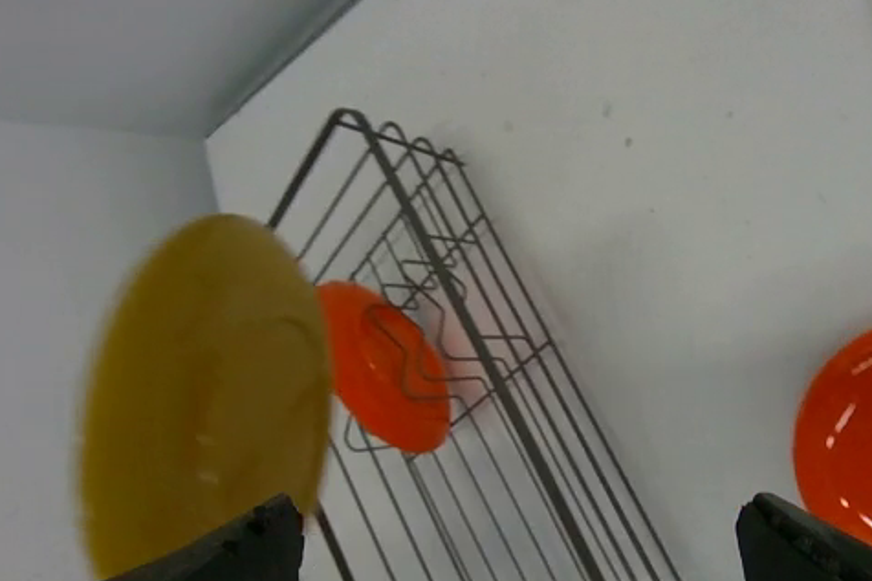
1. Should you shift left or right to be lined up with the yellow plate located at (x=207, y=411)? Tell me briefly.
Left!
2. so is the orange plate located at (x=391, y=374) left of the tool tip or what
Return a boolean.
True
3. What distance along the pointing axis separates the jaws from the orange plate located at (x=391, y=374)? Tell me briefly.
Looks like 10.7 inches.
4. How much approach distance remains between the fingertips and the yellow plate located at (x=207, y=411)? Tell me briefly.
About 2.2 inches along the axis.
